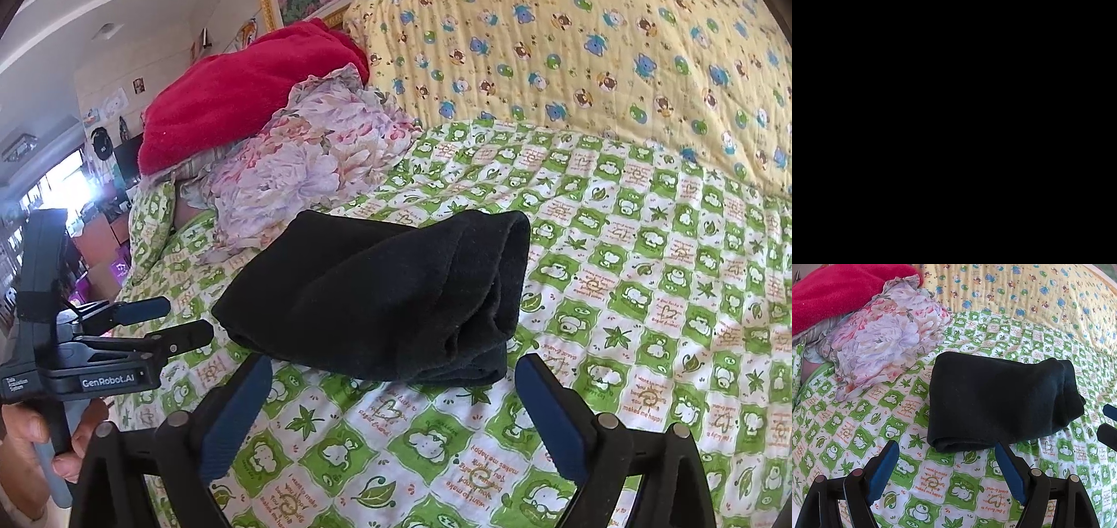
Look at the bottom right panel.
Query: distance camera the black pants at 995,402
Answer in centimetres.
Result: 17.7
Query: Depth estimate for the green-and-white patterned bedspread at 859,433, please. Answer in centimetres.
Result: 18.6
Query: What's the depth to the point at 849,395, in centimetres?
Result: 24.0
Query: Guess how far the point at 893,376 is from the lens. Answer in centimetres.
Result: 28.5
